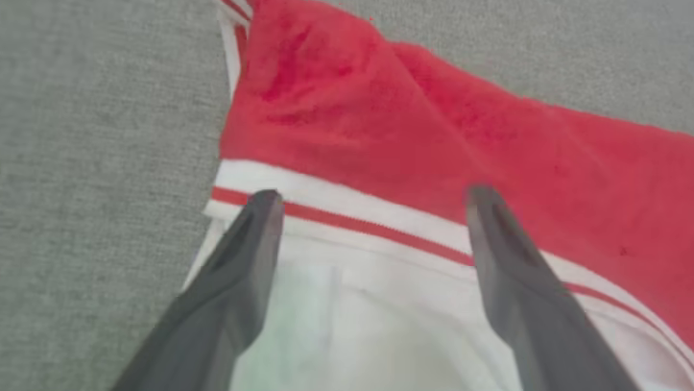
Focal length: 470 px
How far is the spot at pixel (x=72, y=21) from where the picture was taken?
16.4 cm
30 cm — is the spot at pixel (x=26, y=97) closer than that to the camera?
yes
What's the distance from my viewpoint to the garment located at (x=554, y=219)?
17.2 cm
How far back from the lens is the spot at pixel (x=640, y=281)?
16.7 cm
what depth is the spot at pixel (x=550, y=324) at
7.0 cm
